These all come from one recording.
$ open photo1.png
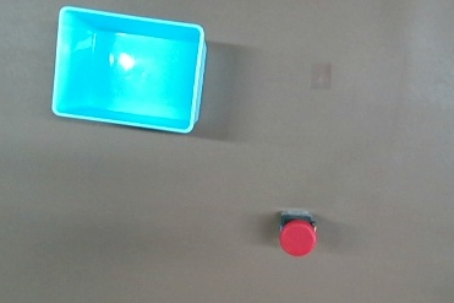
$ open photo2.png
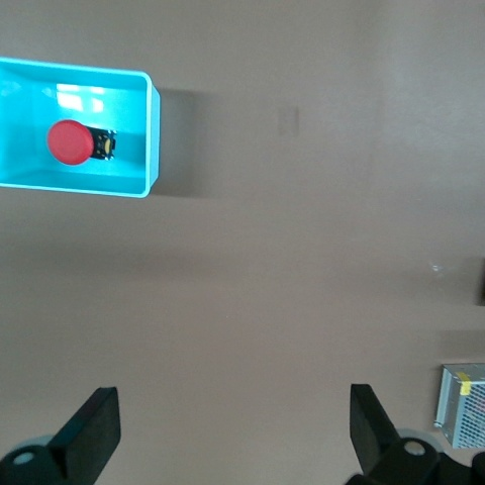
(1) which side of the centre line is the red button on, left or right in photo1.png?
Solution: right
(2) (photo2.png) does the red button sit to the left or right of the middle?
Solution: left
